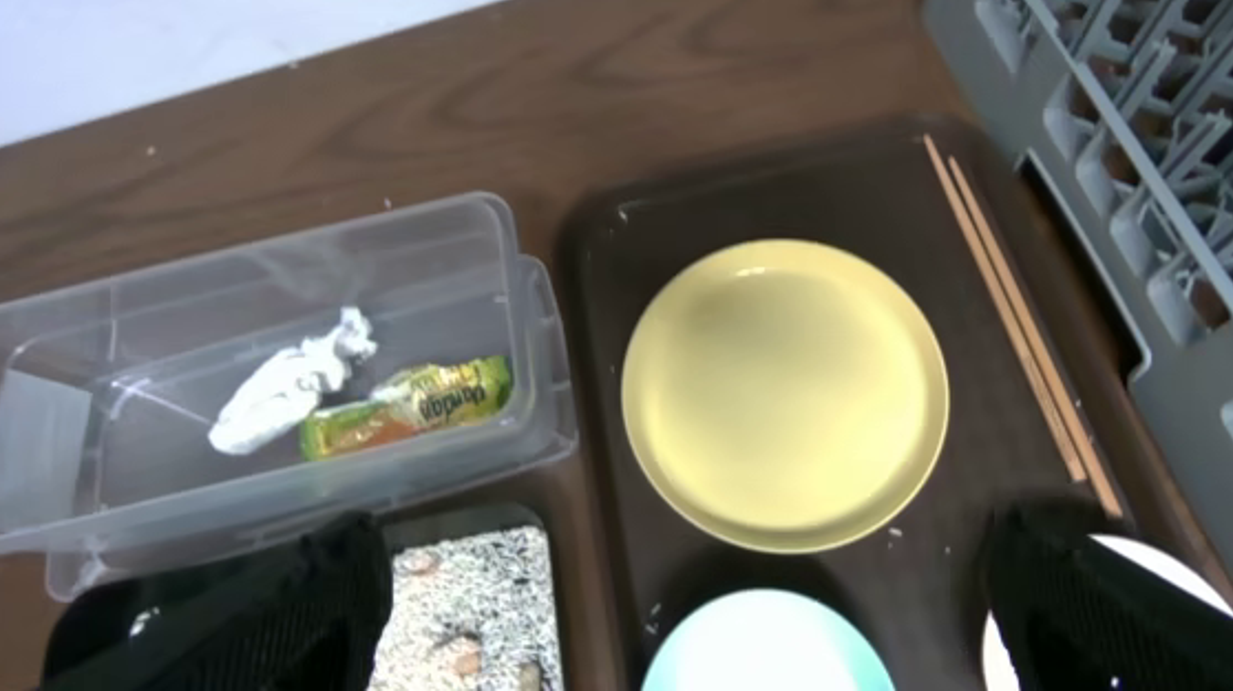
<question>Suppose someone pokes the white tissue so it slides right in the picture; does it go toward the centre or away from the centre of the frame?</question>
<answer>toward the centre</answer>
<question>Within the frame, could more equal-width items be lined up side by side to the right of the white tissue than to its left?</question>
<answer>yes</answer>
